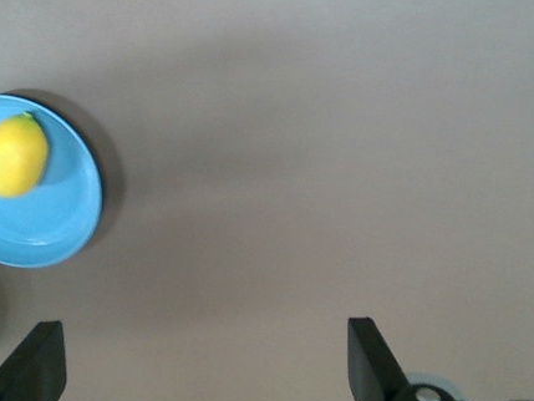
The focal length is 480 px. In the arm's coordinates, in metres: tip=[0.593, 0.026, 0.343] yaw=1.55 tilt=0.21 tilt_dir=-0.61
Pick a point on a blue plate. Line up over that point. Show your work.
Blue plate: pixel (39, 228)
Where the gripper would land: (265, 110)
Gap right in the picture ≈ -0.258 m
Gap up in the picture ≈ -0.137 m
Picture right, in the arm's axes = (cos(yaw), sin(yaw)) = (cos(1.55), sin(1.55)) = (0.021, 1.000)
Picture up, in the arm's axes = (-sin(yaw), cos(yaw)) = (-1.000, 0.021)
Move = gap right * picture right + gap up * picture up = -0.258 * (0.021, 1.000) + (-0.137) * (-1.000, 0.021) = (0.132, -0.261) m
New position = tip + move = (0.593, 0.026) + (0.132, -0.261) = (0.725, -0.235) m
Distance to move = sqrt(0.132^2 + (-0.261)^2) = 0.292 m
Lined up before the move (within 0.02 m)? 0.292 >= 0.02, so no
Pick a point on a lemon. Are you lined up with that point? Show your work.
Lemon: pixel (14, 153)
Where the gripper would land: (265, 110)
Gap right in the picture ≈ -0.242 m
Gap up in the picture ≈ -0.032 m
Picture right, in the arm's axes = (cos(yaw), sin(yaw)) = (cos(1.55), sin(1.55)) = (0.021, 1.000)
Picture up, in the arm's axes = (-sin(yaw), cos(yaw)) = (-1.000, 0.021)
Move = gap right * picture right + gap up * picture up = -0.242 * (0.021, 1.000) + (-0.032) * (-1.000, 0.021) = (0.027, -0.243) m
New position = tip + move = (0.593, 0.026) + (0.027, -0.243) = (0.620, -0.217) m
Distance to move = sqrt(0.027^2 + (-0.243)^2) = 0.244 m
Lined up (within 0.02 m)? 0.244 >= 0.02, so no
